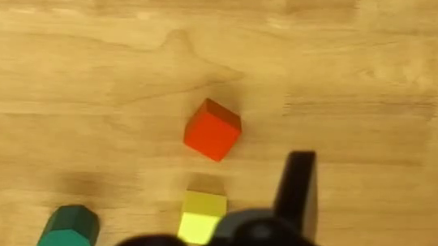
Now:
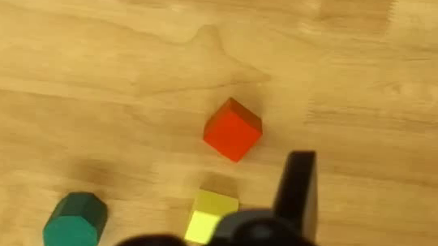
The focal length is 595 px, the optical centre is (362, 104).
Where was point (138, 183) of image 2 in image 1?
[125, 191]
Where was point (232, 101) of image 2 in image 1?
[209, 101]
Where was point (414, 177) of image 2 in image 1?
[397, 157]
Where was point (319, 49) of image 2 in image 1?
[290, 43]
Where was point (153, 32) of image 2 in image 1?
[123, 41]
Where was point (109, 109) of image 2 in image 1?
[88, 121]
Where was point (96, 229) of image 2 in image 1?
[89, 240]
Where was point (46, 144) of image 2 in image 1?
[30, 162]
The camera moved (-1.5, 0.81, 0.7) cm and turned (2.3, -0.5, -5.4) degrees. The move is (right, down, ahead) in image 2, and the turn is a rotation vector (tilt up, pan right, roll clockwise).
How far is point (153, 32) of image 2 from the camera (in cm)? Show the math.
Same point in image 1: (123, 41)
Lens distortion: small
Corrected for the turn = (123, 41) rotated by (-2.3, 0.5, 5.4) degrees = (136, 43)
Disparity in x = 136 - 153 = -17 px
Pixels from centre = 136 - 362 = -226 px
Depth = (focal length * move right - pixels from centre * move ahead) / disparity = (595 * (-1.5) - (-226) * 0.7) / (-17) = (-892.5 - (-158.2)) / (-17) = -734.3 / (-17) = 43.2 cm
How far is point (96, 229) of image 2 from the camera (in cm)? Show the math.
Same point in image 1: (89, 240)
Lens distortion: small
Corrected for the turn = (89, 240) rotated by (-2.3, 0.5, 5.4) degrees = (80, 238)
Disparity in x = 80 - 96 = -16 px
Pixels from centre = 80 - 362 = -282 px
Depth = (focal length * move right - pixels from centre * move ahead) / disparity = (595 * (-1.5) - (-282) * 0.7) / (-16) = (-892.5 - (-197.4)) / (-16) = -695.1 / (-16) = 43.4 cm
